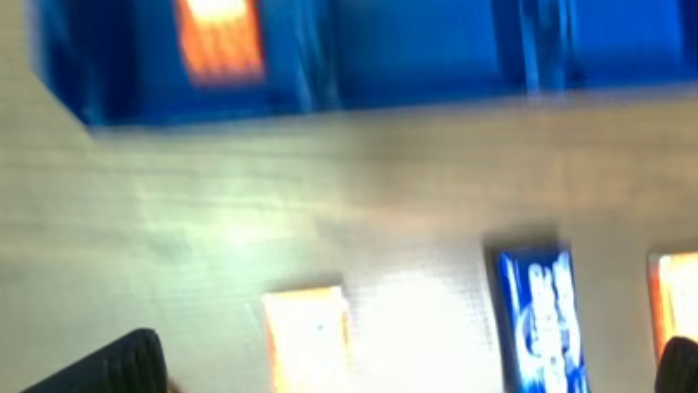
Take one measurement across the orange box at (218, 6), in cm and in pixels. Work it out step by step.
Real size ~ 3.3 cm
Endpoints: (176, 12), (255, 1)
Size in pixels = sqrt((255 - 176)**2 + (12 - 1)**2) = 80 px
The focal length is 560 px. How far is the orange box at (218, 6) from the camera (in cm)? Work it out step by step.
Depth = focal length * real size / size in pixels = 560 * 3.3 / 80 = 23.1 cm
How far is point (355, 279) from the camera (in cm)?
27.9
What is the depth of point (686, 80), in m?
0.266
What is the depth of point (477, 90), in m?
0.263
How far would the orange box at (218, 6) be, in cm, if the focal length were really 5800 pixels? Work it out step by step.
Depth = focal length * real size / size in pixels = 5800 * 3.3 / 80 = 239.2 cm
